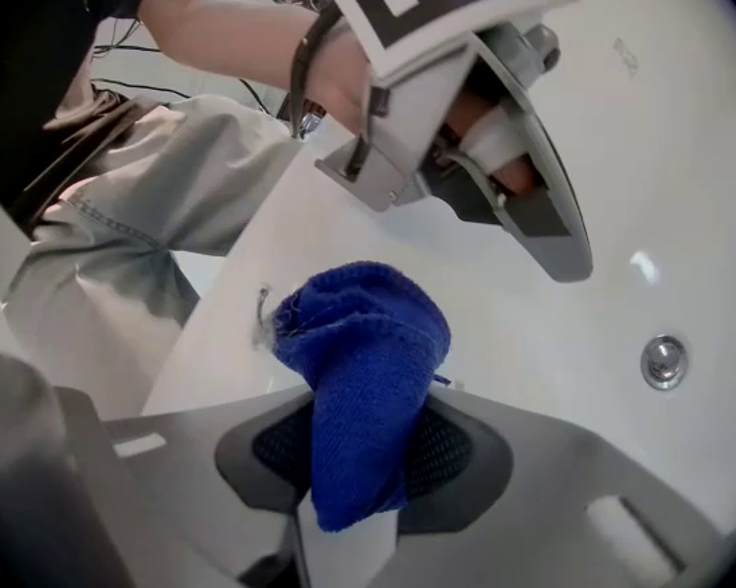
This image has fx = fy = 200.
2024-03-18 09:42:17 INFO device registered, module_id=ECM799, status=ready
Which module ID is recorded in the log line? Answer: ECM799
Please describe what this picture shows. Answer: A gripper holds a bunched blue cloth over a glossy white surface, while a person in light trousers holds another grey device nearby.
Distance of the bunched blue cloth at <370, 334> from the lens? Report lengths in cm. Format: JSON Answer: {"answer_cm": 7.5}
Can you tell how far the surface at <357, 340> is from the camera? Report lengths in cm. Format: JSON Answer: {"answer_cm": 7.5}
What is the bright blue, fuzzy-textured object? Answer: It is a bunched-up cloth.
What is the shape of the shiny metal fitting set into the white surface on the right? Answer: Round.
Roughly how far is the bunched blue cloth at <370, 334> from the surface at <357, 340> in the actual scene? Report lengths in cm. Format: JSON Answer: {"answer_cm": 0.5}
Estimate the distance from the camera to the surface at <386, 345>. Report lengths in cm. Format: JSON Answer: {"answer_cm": 7.5}
